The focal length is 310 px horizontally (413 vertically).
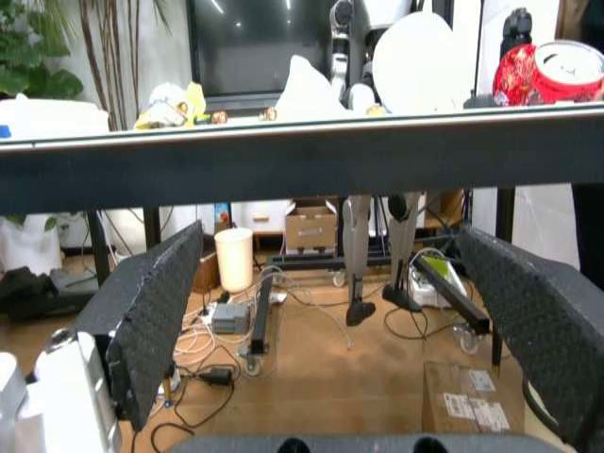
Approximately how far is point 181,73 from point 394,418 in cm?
239.6

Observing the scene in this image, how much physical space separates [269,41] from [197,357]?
177.6cm

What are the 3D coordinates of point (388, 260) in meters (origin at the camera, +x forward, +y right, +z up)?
(1.970, 0.560, -0.157)

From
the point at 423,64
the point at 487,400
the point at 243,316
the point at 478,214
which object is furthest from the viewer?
the point at 478,214

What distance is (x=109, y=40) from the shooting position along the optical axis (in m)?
2.214

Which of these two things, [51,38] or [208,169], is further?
[51,38]

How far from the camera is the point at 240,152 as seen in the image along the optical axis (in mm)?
238

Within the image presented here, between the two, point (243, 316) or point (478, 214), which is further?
point (478, 214)

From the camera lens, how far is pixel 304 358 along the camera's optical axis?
4.551 feet

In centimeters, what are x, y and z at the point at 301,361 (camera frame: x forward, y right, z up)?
(136.2, 0.0, -45.0)

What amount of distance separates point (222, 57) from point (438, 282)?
1.937 metres

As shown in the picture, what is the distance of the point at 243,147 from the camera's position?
0.237m

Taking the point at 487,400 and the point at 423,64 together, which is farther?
the point at 487,400

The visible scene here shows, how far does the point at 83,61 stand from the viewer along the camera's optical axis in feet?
7.839

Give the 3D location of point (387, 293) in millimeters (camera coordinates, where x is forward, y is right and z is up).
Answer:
(1366, 384, -219)

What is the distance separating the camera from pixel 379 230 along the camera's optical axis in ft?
7.443

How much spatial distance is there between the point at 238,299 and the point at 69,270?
1565 mm

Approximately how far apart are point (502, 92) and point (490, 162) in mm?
156

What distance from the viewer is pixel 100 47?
2276 mm

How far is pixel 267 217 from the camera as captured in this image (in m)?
2.356

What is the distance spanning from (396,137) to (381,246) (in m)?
1.967

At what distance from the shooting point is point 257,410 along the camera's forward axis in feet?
3.751

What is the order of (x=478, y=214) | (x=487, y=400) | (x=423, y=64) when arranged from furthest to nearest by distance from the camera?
1. (x=478, y=214)
2. (x=487, y=400)
3. (x=423, y=64)
